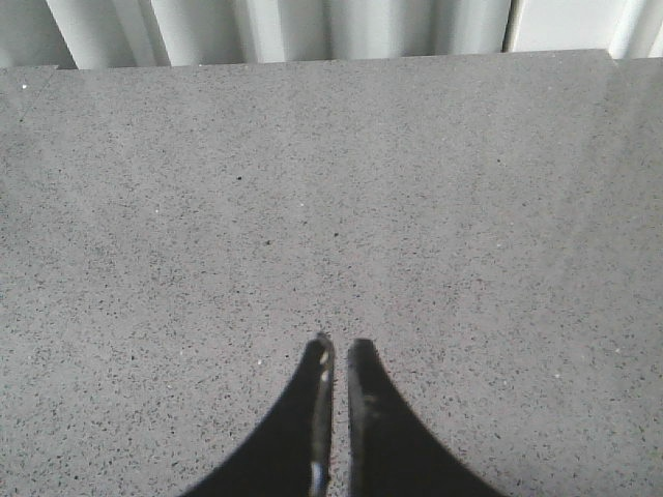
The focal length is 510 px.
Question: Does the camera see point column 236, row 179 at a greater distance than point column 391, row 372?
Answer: Yes

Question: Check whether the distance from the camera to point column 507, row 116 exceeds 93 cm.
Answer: No

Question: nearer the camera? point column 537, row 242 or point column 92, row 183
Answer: Point column 537, row 242

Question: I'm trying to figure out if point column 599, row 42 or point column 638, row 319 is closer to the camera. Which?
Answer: Point column 638, row 319

